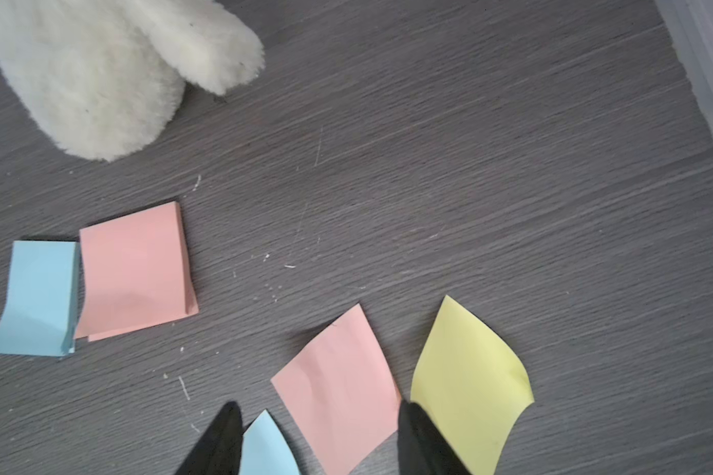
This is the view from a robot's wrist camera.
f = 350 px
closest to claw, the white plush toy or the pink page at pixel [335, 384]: the pink page
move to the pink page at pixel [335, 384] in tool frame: right by 5 mm; down by 102 mm; forward by 96 mm
